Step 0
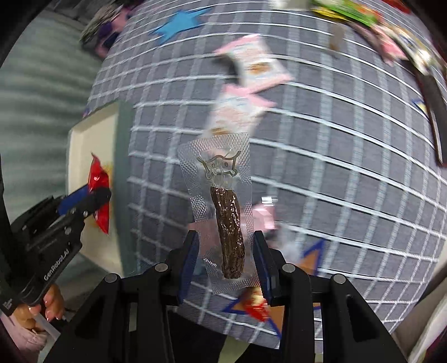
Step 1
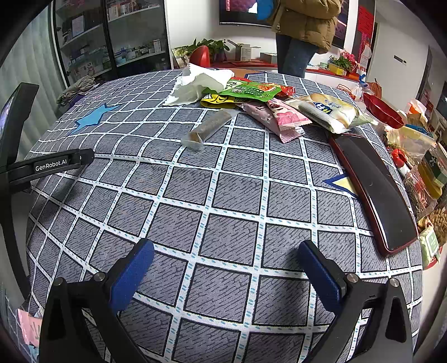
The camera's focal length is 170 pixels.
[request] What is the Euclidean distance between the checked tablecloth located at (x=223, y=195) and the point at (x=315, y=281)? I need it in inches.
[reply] Approx. 3.5 in.
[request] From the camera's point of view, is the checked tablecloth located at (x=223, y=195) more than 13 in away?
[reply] No.
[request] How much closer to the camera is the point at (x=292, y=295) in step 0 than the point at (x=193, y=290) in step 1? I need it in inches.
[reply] 1.6 in.
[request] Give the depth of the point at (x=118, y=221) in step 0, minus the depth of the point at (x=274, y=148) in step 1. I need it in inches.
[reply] 4.5 in.
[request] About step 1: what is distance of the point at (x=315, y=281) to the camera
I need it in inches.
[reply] Approx. 2.9 in.
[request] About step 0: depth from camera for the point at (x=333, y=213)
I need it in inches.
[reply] Approx. 7.7 in.
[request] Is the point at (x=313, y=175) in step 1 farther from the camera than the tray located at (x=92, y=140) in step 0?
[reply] No.
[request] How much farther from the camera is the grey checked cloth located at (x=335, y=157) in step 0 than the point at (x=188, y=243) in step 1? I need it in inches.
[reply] 3.3 in.
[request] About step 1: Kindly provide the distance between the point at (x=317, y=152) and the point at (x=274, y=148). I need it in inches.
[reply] Approx. 1.9 in.
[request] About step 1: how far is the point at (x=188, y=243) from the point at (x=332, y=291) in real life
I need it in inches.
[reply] Approx. 3.6 in.
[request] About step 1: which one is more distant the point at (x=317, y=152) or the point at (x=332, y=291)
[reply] The point at (x=317, y=152).
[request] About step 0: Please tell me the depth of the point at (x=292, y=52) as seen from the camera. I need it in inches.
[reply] Approx. 7.7 in.
